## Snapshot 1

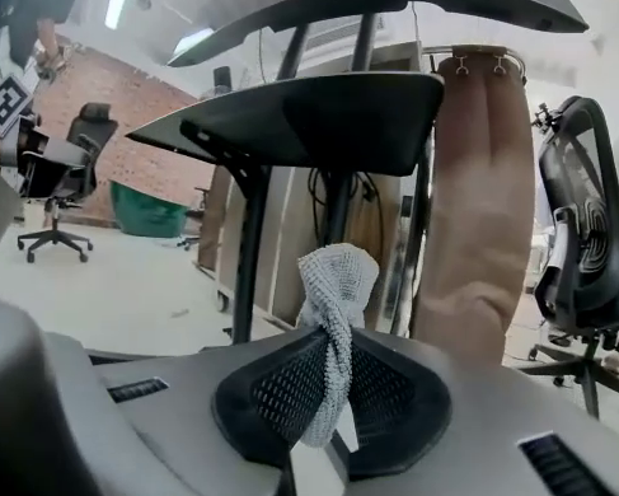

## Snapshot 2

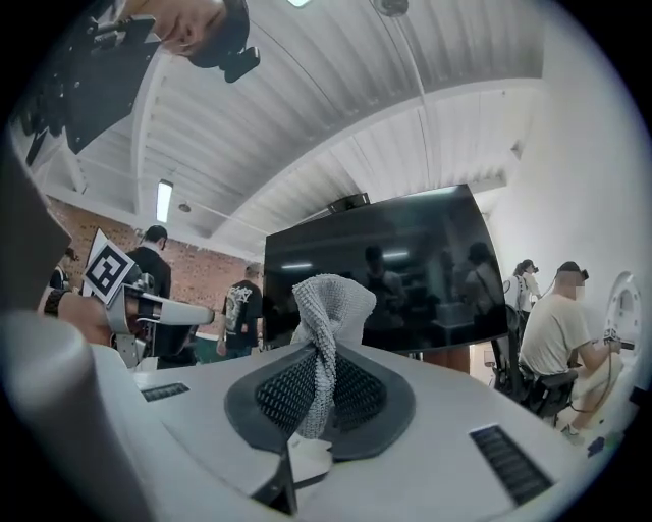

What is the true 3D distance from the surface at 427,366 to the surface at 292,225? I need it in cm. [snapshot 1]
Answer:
56.0 centimeters
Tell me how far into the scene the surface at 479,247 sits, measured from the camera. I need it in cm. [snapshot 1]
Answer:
32.6 centimeters
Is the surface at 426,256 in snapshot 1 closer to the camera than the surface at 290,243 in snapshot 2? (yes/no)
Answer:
Yes
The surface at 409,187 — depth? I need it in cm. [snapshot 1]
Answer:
38.4 centimeters
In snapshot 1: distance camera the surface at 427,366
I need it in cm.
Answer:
6.1 centimeters
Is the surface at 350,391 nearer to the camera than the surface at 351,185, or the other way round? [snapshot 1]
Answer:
The surface at 350,391
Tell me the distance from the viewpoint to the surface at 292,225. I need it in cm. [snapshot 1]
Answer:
60.0 centimeters
